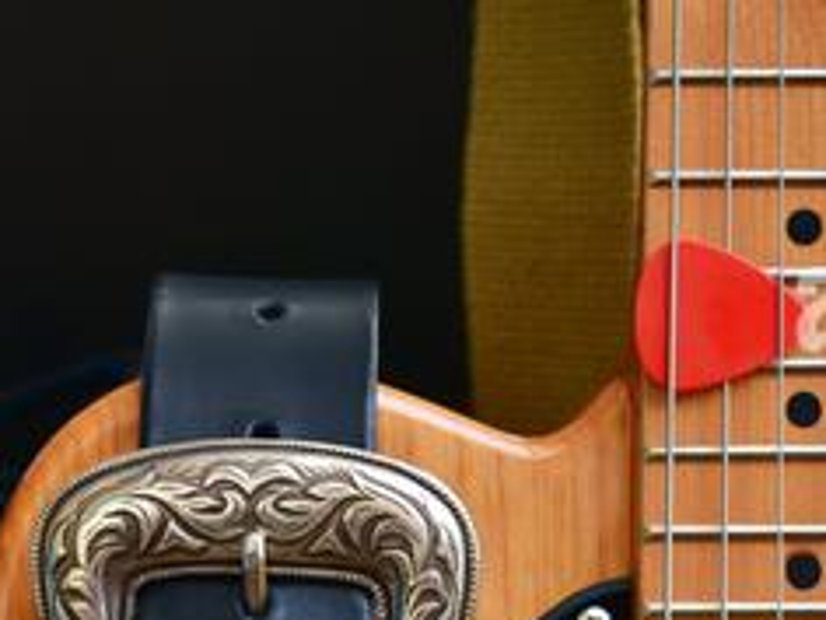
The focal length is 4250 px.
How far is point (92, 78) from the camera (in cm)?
94.9
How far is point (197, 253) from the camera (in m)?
0.956
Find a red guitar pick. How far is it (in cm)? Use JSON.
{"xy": [712, 317], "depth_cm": 72.1}
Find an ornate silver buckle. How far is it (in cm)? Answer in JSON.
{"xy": [257, 544], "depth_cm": 69.7}
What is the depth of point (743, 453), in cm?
72.5
